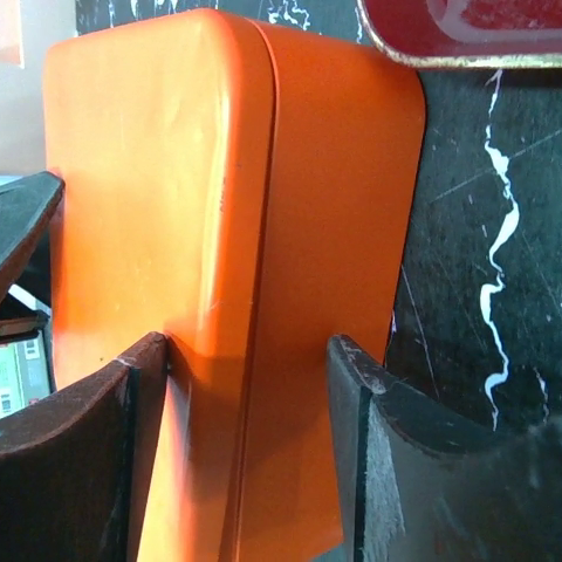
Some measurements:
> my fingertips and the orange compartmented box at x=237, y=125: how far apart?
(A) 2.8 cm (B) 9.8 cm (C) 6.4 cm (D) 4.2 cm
C
